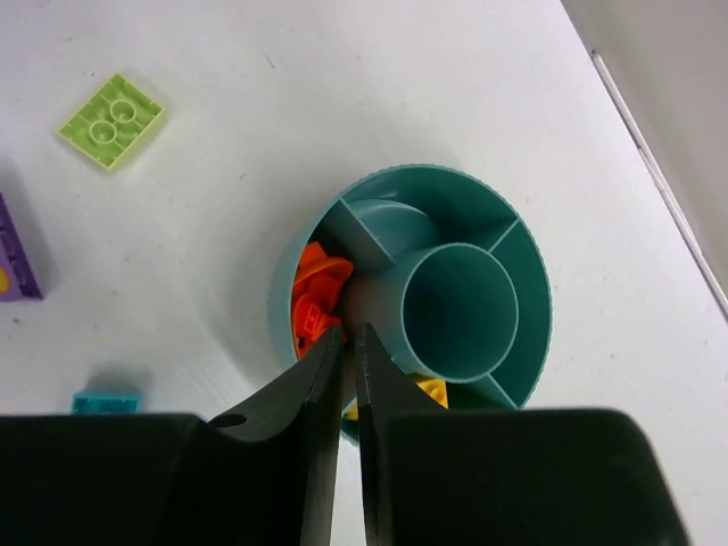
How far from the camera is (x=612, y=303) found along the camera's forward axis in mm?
394

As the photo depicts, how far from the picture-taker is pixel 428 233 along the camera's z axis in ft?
1.01

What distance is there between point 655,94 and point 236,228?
1.325ft

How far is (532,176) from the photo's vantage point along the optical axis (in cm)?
37.1

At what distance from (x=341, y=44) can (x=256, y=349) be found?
220mm

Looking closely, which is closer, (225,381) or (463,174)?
(463,174)

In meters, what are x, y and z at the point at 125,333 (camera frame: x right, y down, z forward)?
(-0.139, 0.033, 0.258)

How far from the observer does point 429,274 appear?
25.1cm

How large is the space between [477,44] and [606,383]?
0.30 meters

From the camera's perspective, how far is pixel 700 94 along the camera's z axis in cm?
38.8

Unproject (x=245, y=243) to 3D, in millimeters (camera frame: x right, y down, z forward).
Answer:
(-77, -20, 285)

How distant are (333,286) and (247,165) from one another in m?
0.10

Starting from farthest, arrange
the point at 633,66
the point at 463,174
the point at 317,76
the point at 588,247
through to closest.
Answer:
the point at 633,66, the point at 588,247, the point at 317,76, the point at 463,174

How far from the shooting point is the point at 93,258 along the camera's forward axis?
255mm

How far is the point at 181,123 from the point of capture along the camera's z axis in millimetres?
276

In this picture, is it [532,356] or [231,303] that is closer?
[532,356]

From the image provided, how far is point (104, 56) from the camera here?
0.26m

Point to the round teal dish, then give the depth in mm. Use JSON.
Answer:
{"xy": [526, 284], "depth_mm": 256}

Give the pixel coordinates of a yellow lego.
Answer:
[430,390]
